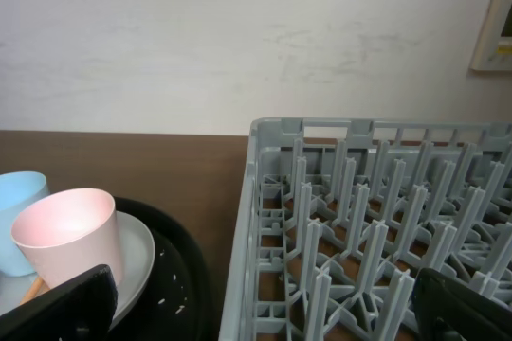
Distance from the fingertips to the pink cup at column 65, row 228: 0.261 m.
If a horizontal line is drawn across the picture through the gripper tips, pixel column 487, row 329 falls below it.
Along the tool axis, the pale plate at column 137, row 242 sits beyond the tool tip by 0.202 m.
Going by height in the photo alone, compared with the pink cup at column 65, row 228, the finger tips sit lower.
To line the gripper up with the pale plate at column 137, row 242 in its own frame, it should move 0.137 m to the left and 0.142 m down.
